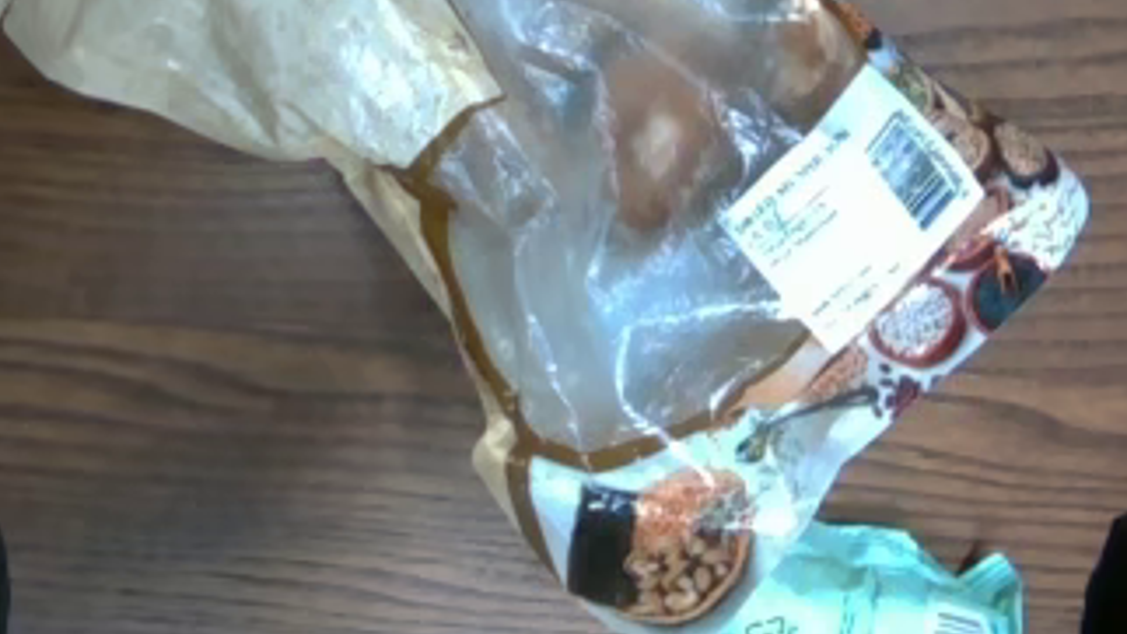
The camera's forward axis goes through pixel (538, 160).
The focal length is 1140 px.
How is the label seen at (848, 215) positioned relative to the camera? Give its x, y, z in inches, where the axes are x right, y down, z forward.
[2.5, 0.4, 9.2]

